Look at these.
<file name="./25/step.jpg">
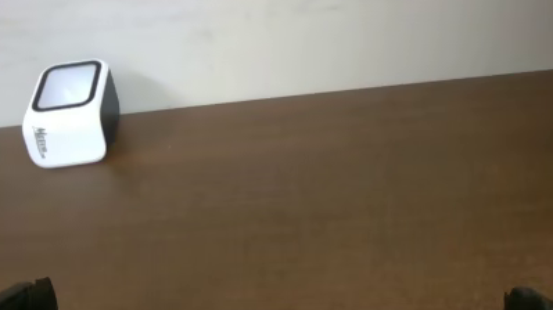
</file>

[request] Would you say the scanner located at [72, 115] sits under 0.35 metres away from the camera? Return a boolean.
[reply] false
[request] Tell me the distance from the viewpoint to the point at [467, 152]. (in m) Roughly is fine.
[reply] Approximately 0.46 metres.
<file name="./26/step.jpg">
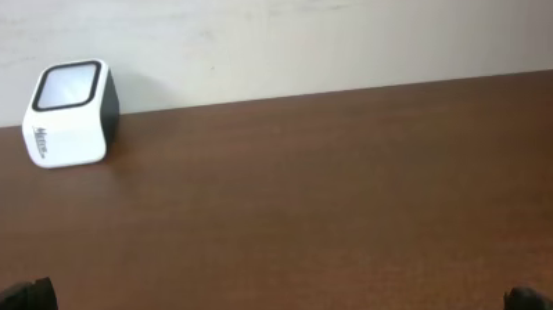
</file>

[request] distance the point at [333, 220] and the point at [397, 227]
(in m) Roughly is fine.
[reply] Just about 0.05 metres.
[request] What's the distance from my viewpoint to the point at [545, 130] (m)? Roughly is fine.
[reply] About 0.48 metres.
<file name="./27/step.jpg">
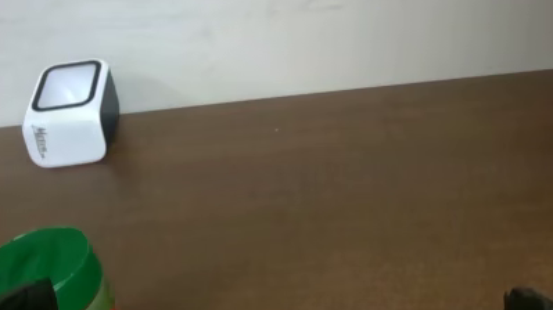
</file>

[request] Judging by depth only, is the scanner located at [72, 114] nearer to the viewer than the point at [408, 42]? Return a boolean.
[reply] true
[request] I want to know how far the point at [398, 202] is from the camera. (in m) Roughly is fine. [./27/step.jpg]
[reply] Approximately 0.40 metres.
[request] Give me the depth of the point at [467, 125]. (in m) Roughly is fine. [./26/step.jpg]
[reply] That's 0.51 metres.
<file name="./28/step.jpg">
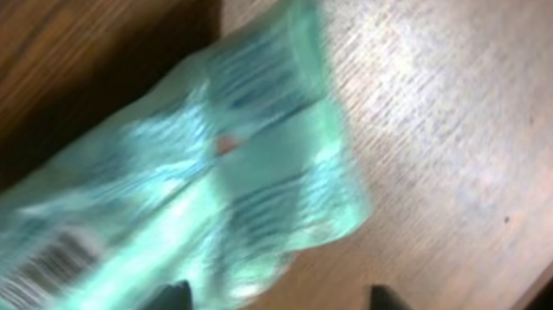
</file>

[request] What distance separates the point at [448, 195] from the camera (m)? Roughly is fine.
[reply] Roughly 0.22 metres.
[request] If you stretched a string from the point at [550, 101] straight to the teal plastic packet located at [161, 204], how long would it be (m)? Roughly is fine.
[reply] Best guess: 0.20 metres.
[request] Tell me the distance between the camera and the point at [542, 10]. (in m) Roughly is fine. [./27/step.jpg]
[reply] The point at [542, 10] sits about 0.58 metres away.
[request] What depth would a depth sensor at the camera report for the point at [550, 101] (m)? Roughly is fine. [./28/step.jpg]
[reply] It's about 0.22 metres away.
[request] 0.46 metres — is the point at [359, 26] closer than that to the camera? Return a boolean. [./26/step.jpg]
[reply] false
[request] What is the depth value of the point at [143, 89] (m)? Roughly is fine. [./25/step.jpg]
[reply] Depth: 0.62 metres.
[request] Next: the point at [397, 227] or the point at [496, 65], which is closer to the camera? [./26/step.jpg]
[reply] The point at [397, 227] is closer to the camera.
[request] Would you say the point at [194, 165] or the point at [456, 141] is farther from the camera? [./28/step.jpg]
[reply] Probably the point at [456, 141].
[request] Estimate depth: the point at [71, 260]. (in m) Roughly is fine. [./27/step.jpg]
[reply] 0.25 metres or so.
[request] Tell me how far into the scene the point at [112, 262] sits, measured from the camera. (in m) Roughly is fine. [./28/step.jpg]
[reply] The point at [112, 262] sits about 0.12 metres away.
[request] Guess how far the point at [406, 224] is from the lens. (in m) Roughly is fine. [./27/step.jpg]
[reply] Somewhere near 0.38 metres.
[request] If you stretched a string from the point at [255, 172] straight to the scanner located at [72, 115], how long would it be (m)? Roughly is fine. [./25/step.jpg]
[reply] Estimated: 0.22 metres.
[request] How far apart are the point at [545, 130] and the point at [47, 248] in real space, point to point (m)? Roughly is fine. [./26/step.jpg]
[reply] My estimate is 0.51 metres.
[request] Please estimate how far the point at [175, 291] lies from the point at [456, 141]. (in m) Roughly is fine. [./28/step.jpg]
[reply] I'd say 0.16 metres.
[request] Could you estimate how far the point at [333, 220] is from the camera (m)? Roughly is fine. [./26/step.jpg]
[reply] 0.39 metres, roughly.
